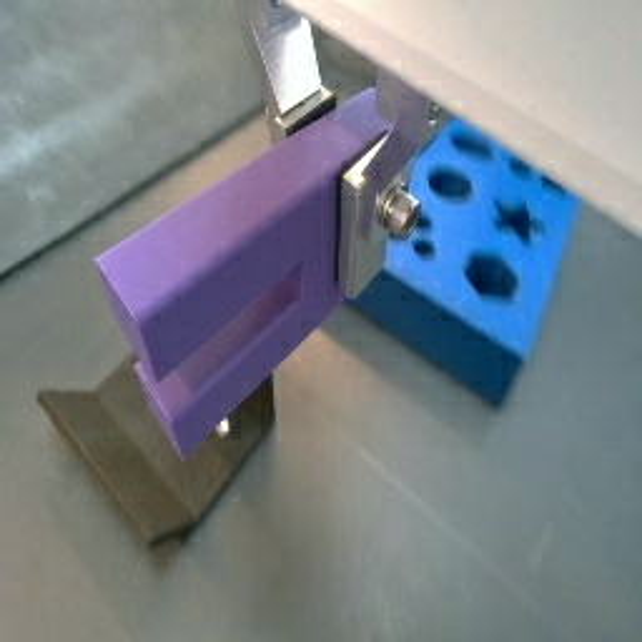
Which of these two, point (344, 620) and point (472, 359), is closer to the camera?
point (344, 620)

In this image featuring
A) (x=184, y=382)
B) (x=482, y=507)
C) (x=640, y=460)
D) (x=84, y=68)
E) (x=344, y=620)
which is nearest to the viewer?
(x=184, y=382)

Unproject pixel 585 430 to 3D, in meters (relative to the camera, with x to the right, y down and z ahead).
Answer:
(0.208, 0.063, 0.297)

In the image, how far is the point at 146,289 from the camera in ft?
0.307

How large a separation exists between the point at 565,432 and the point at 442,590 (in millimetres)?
141

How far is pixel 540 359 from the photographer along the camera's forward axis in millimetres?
331

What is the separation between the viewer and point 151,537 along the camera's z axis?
0.214m

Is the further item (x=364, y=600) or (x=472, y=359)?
(x=472, y=359)

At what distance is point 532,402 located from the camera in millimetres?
309

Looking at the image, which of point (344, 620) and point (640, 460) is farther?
point (640, 460)

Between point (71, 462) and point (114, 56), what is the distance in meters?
0.342

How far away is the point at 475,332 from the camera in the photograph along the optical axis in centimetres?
28.4

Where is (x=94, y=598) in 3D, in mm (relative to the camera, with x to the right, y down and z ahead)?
(-131, 124, 231)

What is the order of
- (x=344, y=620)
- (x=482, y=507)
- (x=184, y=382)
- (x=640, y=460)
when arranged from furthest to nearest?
(x=640, y=460)
(x=482, y=507)
(x=344, y=620)
(x=184, y=382)

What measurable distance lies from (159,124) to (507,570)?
0.471m

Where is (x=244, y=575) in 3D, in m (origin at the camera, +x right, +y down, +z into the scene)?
(-0.043, 0.118, 0.239)

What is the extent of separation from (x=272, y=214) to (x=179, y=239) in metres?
0.026

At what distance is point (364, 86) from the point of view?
0.587m

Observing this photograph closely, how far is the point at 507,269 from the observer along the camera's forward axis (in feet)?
1.042

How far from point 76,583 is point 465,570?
239 mm

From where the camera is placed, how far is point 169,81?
1.535ft

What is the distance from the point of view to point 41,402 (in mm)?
258

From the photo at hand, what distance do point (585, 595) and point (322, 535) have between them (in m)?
0.163
